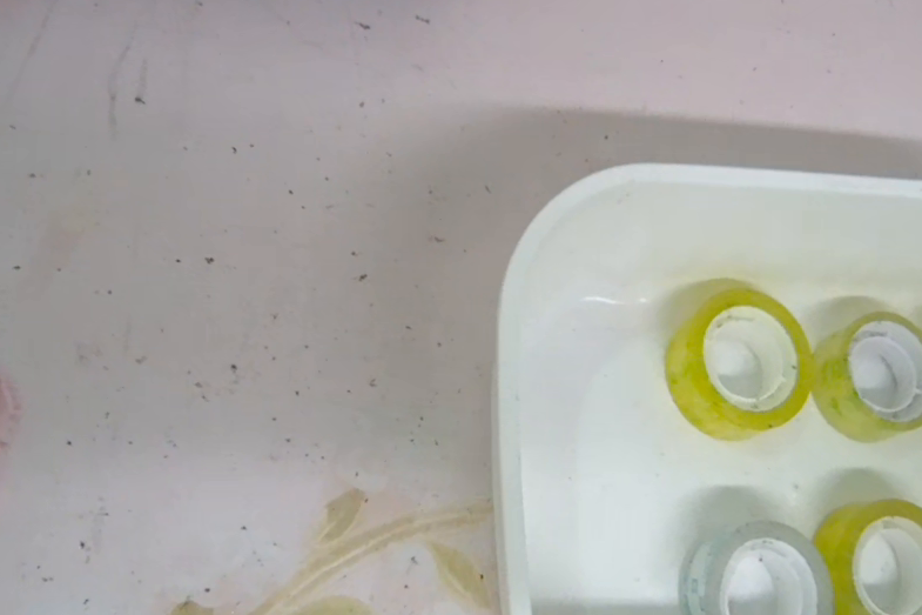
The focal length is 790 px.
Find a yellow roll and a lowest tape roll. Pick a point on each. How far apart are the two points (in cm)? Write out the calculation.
Yellow roll: at (740, 331), depth ≈ 29.1 cm
Lowest tape roll: at (881, 541), depth ≈ 29.0 cm
Offset across the image ≈ 8.8 cm
Depth offset = 29.1 - 29.0 = 0.1 cm
Distance = sqrt(offset across the image^2 + depth offset^2) = sqrt(8.8^2 + 0.1^2) = 8.8 cm
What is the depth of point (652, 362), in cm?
28.6
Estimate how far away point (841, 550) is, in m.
0.271
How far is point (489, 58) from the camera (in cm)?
30.1
